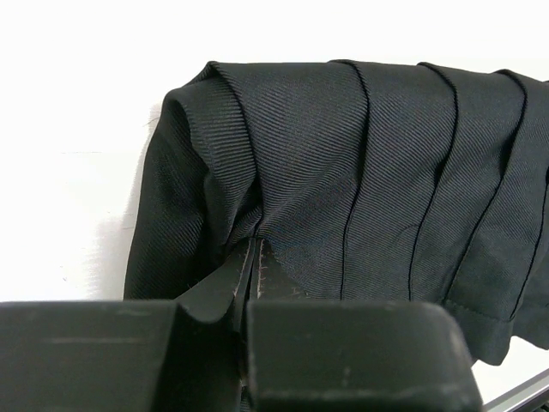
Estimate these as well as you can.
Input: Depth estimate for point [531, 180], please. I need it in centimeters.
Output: 19.9 cm or so.
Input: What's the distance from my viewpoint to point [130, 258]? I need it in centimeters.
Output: About 12.7 cm from the camera.
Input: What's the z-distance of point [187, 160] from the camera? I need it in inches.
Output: Around 4.5 in.
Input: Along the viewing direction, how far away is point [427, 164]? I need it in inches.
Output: Somewhere near 6.3 in.
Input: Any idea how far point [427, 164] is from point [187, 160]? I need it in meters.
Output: About 0.114 m apart.
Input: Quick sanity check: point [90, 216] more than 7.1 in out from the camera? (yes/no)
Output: no
